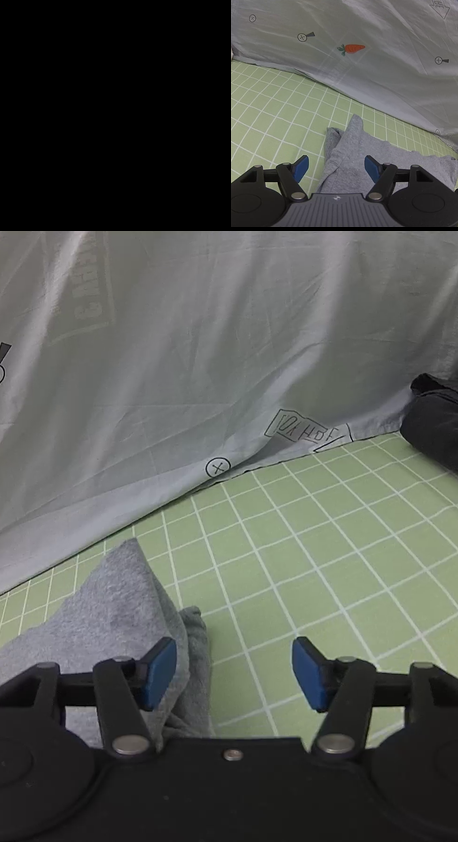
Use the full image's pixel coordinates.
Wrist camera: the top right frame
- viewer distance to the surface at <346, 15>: 254 millimeters
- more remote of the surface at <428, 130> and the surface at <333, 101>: The surface at <428, 130>
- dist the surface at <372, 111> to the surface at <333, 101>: 120 millimeters
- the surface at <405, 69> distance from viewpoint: 350 millimeters
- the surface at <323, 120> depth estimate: 288 millimeters
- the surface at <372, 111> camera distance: 381 millimeters
